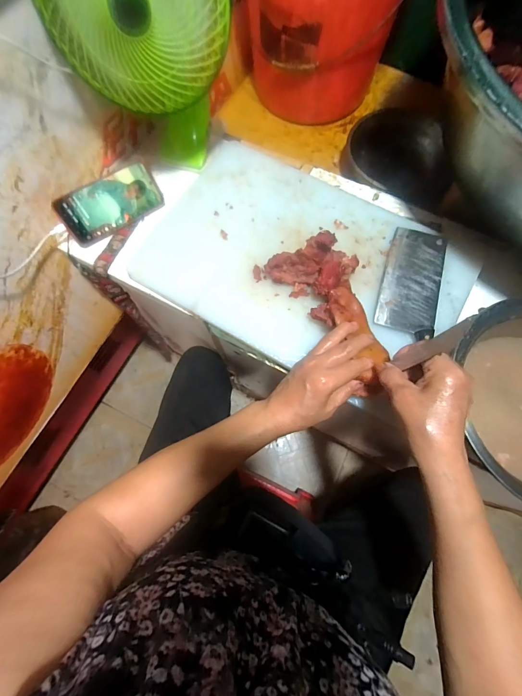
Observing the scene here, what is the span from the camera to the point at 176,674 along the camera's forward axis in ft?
0.557

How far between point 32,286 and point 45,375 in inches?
8.30

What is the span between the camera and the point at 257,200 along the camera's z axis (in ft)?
1.726

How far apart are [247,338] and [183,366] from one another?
21.9 centimetres

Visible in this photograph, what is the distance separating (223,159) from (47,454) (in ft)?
3.116

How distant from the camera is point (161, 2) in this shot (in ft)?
1.103

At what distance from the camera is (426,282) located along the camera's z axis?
463 mm

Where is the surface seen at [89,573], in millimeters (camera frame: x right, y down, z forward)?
(-133, 174, 235)

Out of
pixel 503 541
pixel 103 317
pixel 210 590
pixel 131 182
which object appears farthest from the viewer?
pixel 503 541

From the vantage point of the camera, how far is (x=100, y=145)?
1.732ft

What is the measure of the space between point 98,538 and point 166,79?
0.521 m

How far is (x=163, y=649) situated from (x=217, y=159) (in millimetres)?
646

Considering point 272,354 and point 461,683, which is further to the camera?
point 272,354

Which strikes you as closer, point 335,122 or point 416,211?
point 416,211

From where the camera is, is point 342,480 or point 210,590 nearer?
point 210,590

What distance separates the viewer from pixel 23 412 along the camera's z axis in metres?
0.640

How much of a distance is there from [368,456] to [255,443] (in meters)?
0.819

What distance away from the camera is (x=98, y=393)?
3.387ft

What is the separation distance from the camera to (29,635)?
0.592ft

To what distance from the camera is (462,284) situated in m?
0.466

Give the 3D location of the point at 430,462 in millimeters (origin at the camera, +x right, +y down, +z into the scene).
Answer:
(156, 105, 278)

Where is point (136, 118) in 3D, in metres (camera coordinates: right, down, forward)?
(-0.232, -0.429, 0.567)

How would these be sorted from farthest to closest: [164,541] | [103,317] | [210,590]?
[103,317] > [164,541] > [210,590]
